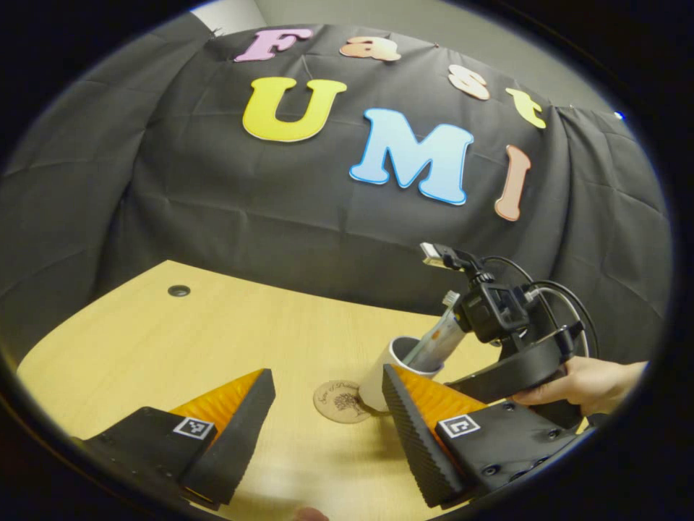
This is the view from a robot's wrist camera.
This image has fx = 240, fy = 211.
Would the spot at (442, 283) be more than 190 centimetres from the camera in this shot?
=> no
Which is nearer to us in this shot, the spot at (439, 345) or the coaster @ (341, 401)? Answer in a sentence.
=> Comparing the spot at (439, 345) with the coaster @ (341, 401), the nearer to the camera is the spot at (439, 345).
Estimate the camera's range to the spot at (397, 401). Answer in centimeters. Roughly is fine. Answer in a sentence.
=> The picture puts the spot at (397, 401) at a depth of 10 centimetres.
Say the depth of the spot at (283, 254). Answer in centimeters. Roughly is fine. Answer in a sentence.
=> The spot at (283, 254) lies at roughly 74 centimetres from the camera.
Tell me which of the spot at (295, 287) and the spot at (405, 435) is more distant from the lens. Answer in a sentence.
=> For the spot at (295, 287) versus the spot at (405, 435), the deeper object is the spot at (295, 287).
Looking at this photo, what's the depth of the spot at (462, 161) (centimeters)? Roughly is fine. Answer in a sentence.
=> The range from the camera to the spot at (462, 161) is 70 centimetres.
